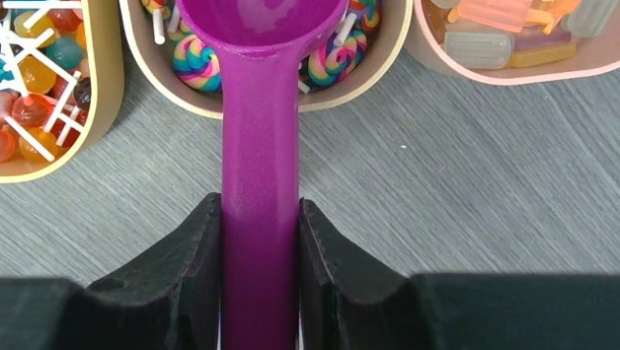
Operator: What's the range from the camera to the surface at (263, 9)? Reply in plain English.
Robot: The surface at (263, 9) sits about 137 mm away.
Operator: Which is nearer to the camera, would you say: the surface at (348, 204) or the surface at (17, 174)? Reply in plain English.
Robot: The surface at (17, 174) is nearer the lens.
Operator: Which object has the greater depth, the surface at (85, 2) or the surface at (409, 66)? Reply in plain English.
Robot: That would be the surface at (409, 66).
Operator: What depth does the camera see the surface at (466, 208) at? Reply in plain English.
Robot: Somewhere near 225 mm.
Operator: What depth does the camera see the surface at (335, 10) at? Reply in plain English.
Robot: Roughly 125 mm.
